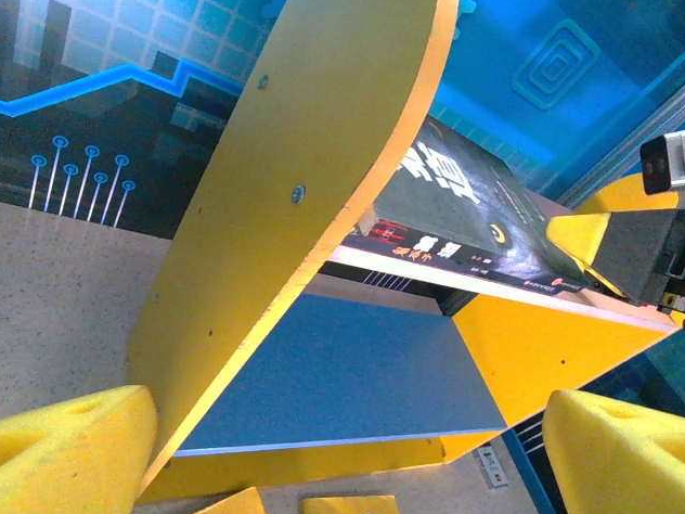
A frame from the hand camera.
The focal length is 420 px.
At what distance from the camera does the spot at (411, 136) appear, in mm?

about 177 mm

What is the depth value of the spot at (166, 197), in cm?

about 64.4 cm

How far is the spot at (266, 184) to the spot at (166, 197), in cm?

about 43.8 cm

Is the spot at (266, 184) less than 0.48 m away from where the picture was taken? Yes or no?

yes

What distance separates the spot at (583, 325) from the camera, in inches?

about 22.4 in

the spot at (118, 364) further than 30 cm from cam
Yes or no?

yes

